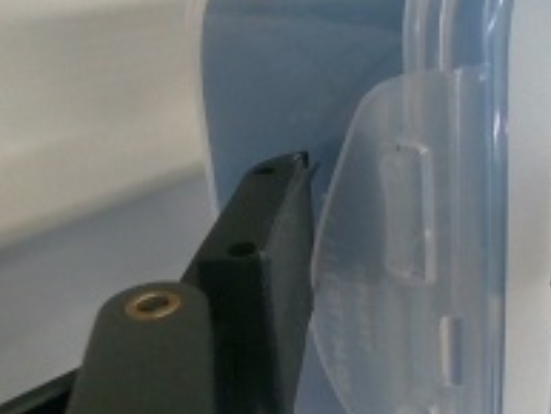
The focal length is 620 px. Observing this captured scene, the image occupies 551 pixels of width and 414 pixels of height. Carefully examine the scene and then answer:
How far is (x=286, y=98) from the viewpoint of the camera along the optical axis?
0.394 feet

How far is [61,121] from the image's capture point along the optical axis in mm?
200

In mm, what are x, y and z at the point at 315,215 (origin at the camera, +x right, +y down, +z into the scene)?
(8, 2, 117)

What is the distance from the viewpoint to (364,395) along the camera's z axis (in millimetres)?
125

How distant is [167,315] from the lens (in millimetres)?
74

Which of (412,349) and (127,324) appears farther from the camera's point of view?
(412,349)

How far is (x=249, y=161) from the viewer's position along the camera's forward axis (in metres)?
0.134

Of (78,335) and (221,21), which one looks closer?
(221,21)

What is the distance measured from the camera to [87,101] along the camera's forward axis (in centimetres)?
20.9

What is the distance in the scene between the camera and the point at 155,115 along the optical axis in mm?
219

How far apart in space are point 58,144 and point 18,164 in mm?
14

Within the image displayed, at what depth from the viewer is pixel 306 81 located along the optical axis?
114mm

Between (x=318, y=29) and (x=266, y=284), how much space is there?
0.050m

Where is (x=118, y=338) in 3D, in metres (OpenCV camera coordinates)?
(-0.016, 0.014, 0.070)

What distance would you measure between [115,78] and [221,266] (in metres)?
0.154

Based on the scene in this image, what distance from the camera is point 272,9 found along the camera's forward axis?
11.6 cm

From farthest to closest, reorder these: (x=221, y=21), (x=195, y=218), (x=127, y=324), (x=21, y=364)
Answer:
1. (x=195, y=218)
2. (x=21, y=364)
3. (x=221, y=21)
4. (x=127, y=324)

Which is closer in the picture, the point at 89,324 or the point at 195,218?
the point at 89,324

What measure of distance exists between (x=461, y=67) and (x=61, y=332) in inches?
5.10

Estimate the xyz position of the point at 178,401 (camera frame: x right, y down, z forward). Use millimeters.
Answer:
(-9, 18, 60)

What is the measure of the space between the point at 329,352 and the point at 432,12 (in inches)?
2.87

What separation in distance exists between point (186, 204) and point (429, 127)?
12.9 cm

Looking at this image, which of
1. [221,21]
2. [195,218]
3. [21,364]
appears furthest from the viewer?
[195,218]
